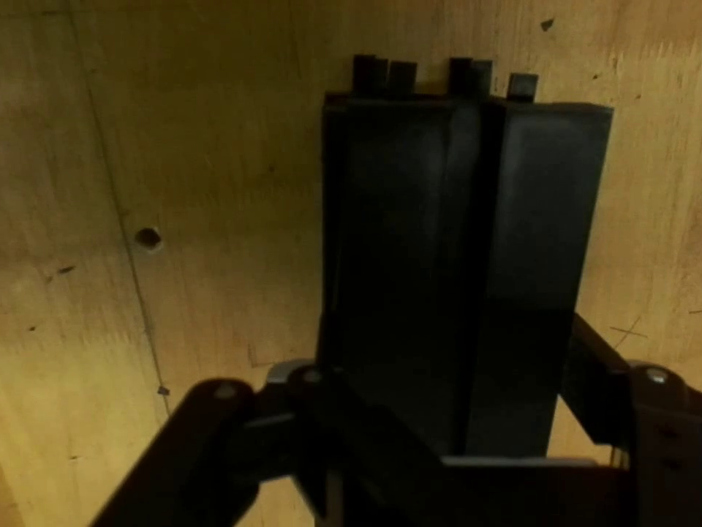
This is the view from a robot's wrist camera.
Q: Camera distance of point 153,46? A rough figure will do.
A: 18 cm
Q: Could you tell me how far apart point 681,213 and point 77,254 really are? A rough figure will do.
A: 25 cm
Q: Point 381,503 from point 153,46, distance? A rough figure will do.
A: 16 cm
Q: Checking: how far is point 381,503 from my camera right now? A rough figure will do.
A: 8 cm
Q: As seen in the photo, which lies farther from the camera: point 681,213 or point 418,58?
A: Point 681,213
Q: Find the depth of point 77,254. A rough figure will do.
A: 21 cm
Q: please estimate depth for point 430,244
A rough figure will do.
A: 14 cm
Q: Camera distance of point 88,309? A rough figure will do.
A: 21 cm
